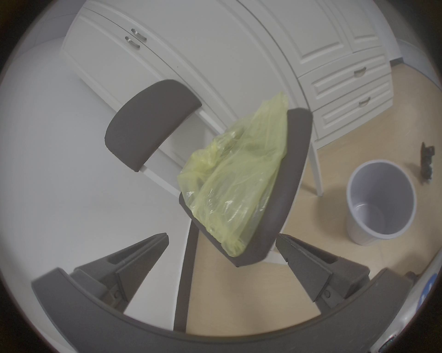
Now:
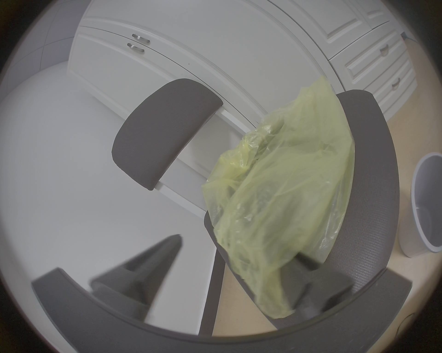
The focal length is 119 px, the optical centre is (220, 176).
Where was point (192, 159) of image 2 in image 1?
[171, 149]
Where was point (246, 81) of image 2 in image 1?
[223, 89]
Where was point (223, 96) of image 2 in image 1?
[202, 99]
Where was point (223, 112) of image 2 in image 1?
[201, 112]
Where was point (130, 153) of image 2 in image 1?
[121, 141]
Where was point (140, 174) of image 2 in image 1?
[128, 159]
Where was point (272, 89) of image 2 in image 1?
[244, 97]
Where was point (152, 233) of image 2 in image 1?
[131, 215]
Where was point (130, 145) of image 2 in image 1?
[121, 134]
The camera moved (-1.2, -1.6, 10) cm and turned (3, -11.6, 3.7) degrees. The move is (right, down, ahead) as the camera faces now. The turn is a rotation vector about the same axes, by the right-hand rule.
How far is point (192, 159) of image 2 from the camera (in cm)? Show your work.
In image 1: (171, 149)
Lens distortion: small
Corrected for the turn = (171, 149) rotated by (-3, 11.6, -3.7) degrees = (196, 159)
Shift in x = 196 − 192 = 4 px, too small to triangulate
Depth ≈ 62.4 cm
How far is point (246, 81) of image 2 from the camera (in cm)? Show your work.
In image 1: (223, 89)
Lens distortion: too large to triangulate
Depth ≈ 34.7 cm
